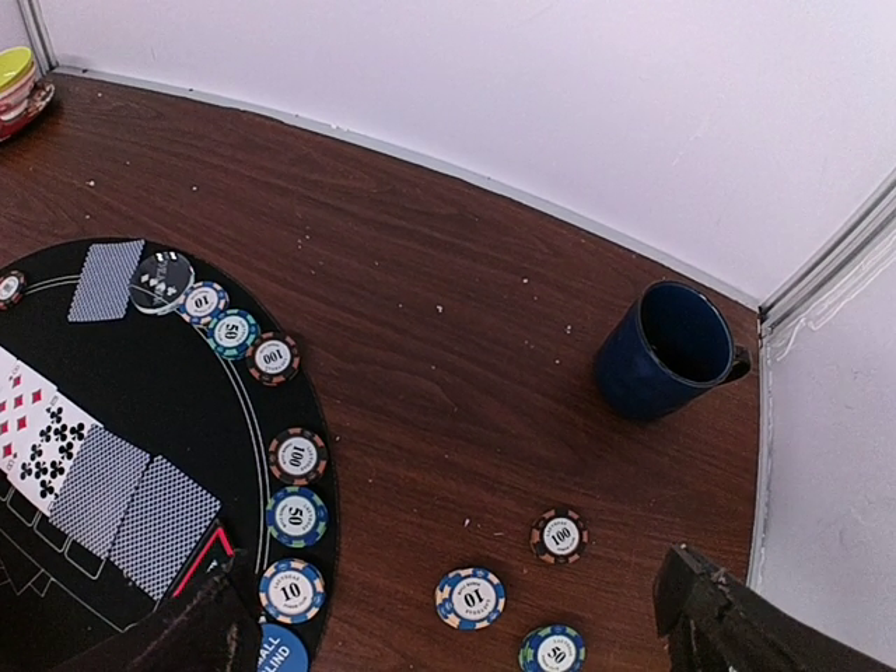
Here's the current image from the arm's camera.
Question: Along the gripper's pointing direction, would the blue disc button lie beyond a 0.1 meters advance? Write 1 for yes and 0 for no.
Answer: 0

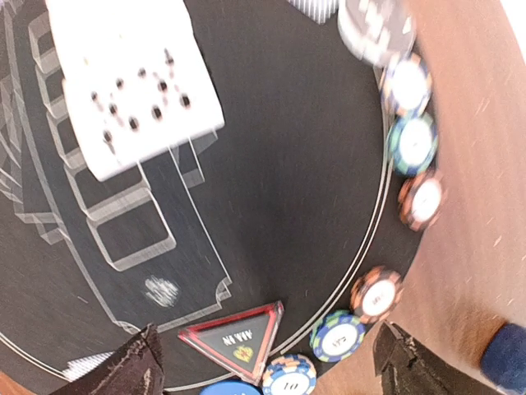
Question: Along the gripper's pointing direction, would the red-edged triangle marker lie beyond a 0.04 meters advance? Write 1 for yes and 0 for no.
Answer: 1

